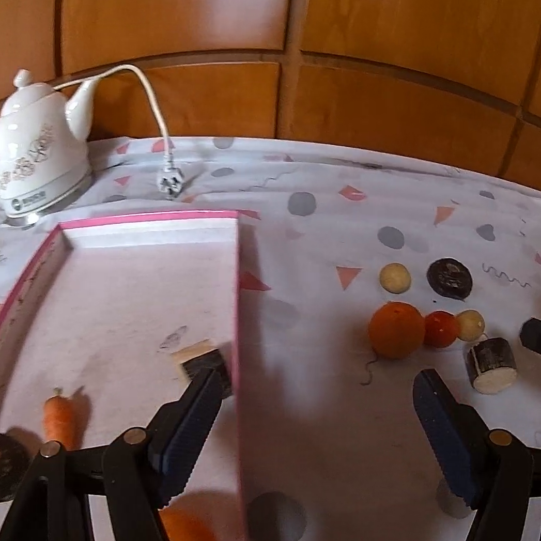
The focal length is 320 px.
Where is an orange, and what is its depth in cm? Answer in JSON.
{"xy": [398, 325], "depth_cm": 19.8}
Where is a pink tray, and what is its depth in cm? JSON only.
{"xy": [111, 295], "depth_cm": 20.8}
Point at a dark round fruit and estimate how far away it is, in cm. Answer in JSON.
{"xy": [449, 278], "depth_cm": 26.0}
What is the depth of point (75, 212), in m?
0.262
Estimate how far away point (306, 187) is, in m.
0.361
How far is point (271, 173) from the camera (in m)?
0.381
